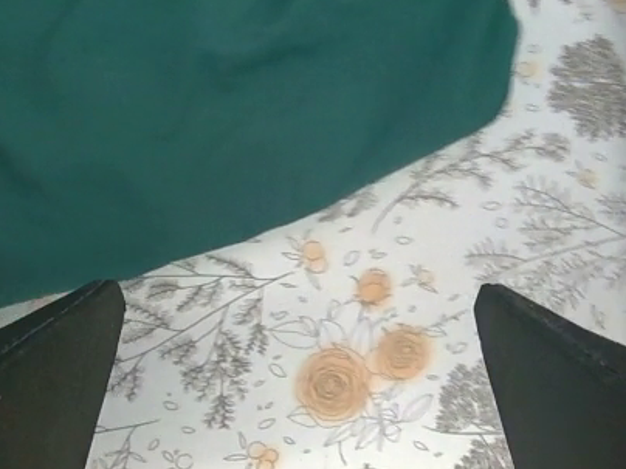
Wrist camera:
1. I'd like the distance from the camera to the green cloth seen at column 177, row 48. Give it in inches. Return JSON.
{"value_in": 10.6}
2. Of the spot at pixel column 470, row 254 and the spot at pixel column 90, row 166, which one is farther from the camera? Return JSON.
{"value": "spot at pixel column 470, row 254"}
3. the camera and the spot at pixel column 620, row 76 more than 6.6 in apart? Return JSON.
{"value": true}
